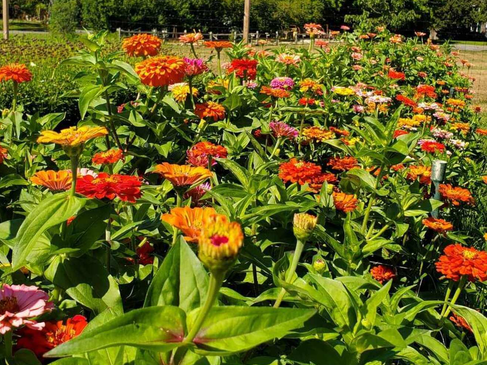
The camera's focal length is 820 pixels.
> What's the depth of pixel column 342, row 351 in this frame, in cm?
approximately 75.4 centimeters
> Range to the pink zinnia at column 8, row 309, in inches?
approximately 27.9 inches
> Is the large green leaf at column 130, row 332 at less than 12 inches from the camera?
no
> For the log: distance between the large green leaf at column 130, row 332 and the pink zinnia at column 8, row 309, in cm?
approximately 15.8 centimeters
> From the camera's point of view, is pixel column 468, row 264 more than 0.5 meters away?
yes
